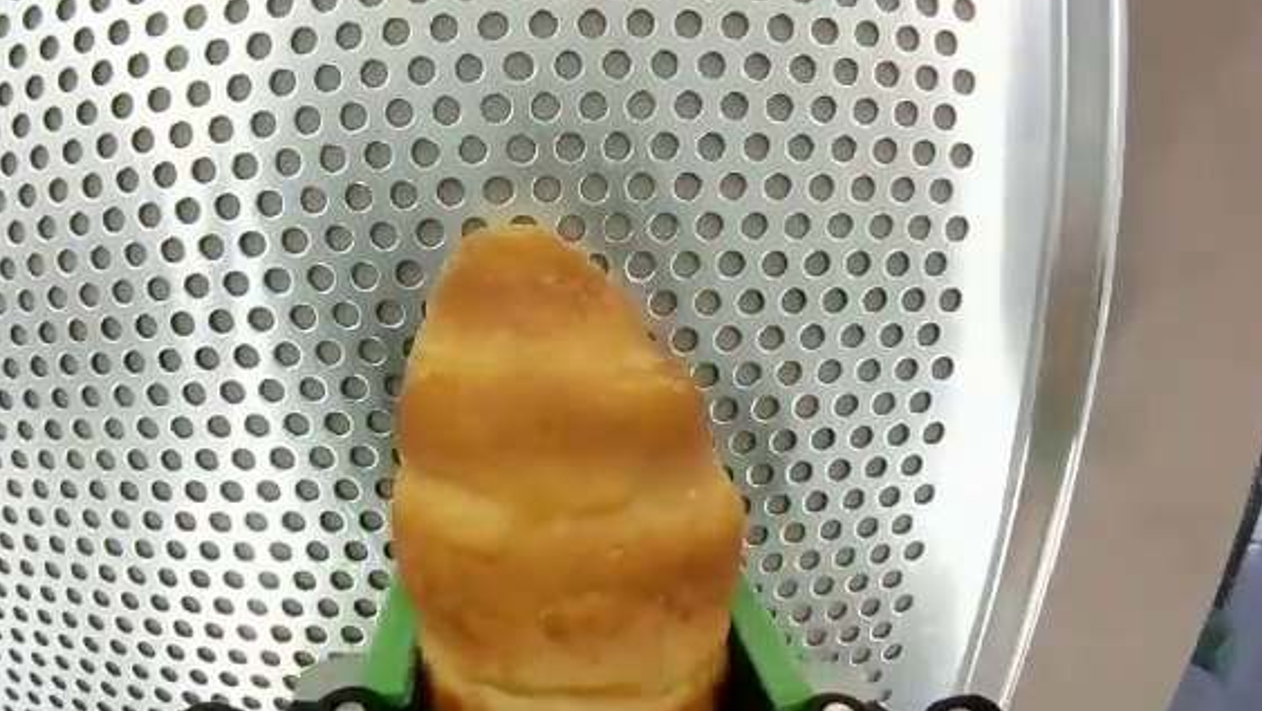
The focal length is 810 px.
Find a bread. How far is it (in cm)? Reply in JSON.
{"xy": [565, 510], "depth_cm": 10.4}
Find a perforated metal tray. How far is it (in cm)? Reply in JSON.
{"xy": [193, 90], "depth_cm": 12.8}
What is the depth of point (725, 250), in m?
0.140
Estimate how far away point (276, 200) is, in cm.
13.6
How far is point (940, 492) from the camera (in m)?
0.158
